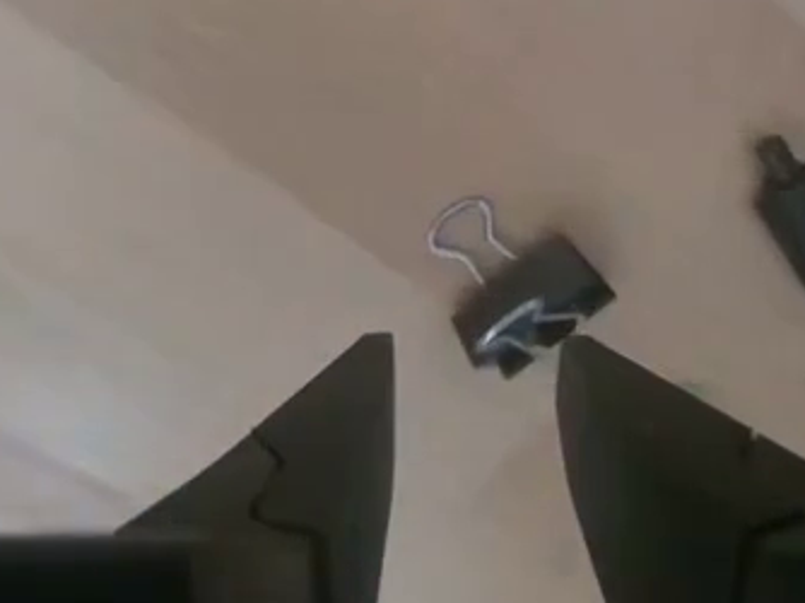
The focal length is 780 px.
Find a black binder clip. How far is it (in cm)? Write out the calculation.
Pixel: (543, 290)
Edges: (454, 315), (553, 234)
Apparent size = √((553 - 454)² + (315 - 234)²) = 128 px
Real size ≈ 2.9 cm
Depth = focal length · real size / apparent size = 780 · 2.9 / 128 = 17.7 cm
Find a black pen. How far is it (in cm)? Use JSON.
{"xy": [794, 206], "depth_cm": 16.6}
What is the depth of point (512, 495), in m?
0.204
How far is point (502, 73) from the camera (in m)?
0.157
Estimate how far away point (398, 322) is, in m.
0.181
